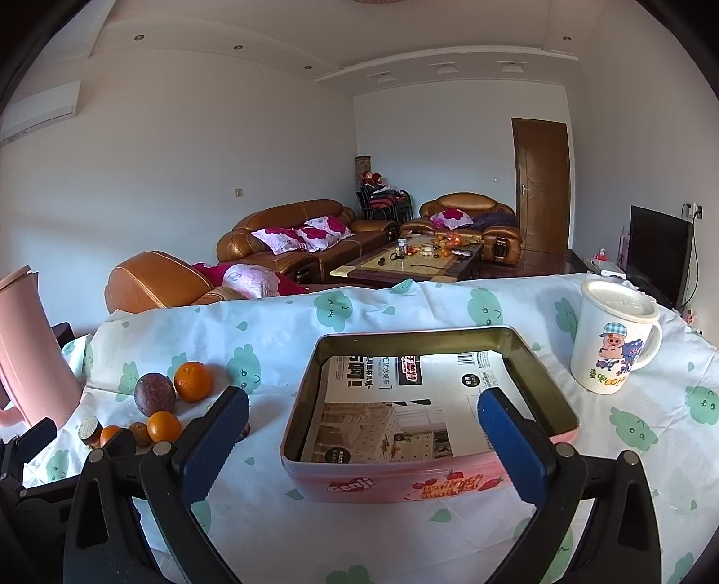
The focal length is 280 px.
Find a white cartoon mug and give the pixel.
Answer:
[614,342]

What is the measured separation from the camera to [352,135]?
13.391ft

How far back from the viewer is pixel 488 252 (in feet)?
9.91

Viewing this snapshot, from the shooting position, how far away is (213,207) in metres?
2.31

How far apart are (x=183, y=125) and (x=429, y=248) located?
8.385 feet

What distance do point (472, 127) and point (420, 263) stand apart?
10.572ft

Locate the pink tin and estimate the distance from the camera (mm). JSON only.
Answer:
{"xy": [429, 479], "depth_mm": 138}

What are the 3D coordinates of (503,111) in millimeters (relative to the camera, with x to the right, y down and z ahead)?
(2154, -3018, 2984)

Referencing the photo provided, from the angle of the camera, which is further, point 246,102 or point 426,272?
point 246,102

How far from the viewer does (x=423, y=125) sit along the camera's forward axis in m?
3.64

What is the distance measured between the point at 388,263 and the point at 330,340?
158.3 cm

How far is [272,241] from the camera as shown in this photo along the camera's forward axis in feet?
7.65

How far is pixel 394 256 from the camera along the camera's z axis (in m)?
1.93

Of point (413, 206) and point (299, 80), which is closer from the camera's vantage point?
point (299, 80)

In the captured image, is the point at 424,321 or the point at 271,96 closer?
the point at 424,321

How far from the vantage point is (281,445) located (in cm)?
15.2

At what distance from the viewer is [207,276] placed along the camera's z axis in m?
1.32

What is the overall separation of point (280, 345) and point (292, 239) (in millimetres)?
2233

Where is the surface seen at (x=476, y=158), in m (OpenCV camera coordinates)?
(1.745, -2.310, 3.514)
